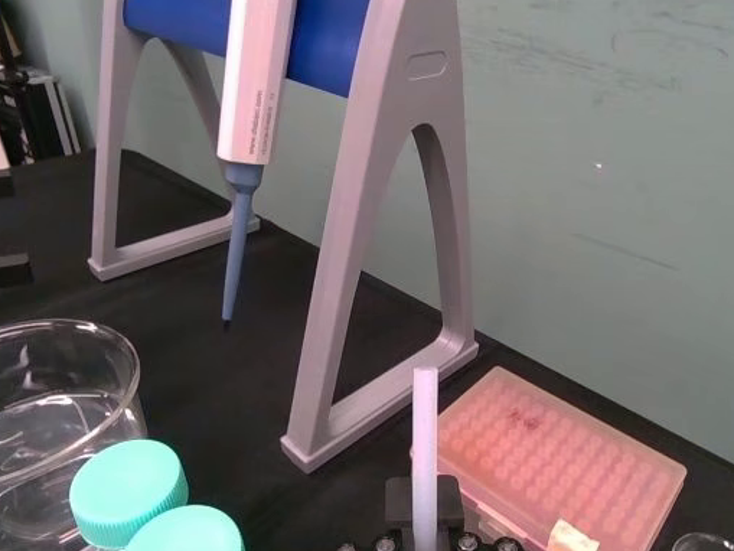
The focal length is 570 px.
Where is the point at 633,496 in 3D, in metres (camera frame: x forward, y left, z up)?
(0.265, -0.129, -0.107)

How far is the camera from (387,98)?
10.15 inches

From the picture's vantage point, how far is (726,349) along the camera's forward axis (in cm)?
58.9

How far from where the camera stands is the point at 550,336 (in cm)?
74.4

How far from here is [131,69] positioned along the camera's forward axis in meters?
0.45

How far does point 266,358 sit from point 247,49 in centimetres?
22.1

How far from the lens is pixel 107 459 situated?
0.620 ft

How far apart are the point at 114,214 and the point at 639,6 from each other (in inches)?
20.23

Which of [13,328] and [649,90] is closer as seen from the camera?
[13,328]

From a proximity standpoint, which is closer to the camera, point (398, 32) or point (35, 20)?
point (398, 32)

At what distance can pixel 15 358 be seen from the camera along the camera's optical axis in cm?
25.6

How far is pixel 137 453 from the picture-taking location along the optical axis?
0.19m

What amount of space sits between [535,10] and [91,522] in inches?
24.17

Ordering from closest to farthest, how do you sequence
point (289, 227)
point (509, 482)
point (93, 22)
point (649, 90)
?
1. point (509, 482)
2. point (649, 90)
3. point (289, 227)
4. point (93, 22)

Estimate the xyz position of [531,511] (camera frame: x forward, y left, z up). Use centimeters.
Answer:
(25.6, -7.6, -10.9)

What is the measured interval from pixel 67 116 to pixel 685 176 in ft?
4.87

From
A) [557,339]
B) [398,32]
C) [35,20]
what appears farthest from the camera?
[35,20]

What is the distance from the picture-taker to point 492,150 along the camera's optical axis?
69.7 cm

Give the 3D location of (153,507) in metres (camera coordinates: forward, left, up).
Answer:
(0.174, 0.065, -0.071)

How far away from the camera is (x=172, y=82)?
1.17 metres

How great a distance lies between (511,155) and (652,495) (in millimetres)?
488

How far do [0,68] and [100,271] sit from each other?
4.511 ft

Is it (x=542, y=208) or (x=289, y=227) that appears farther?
(x=289, y=227)
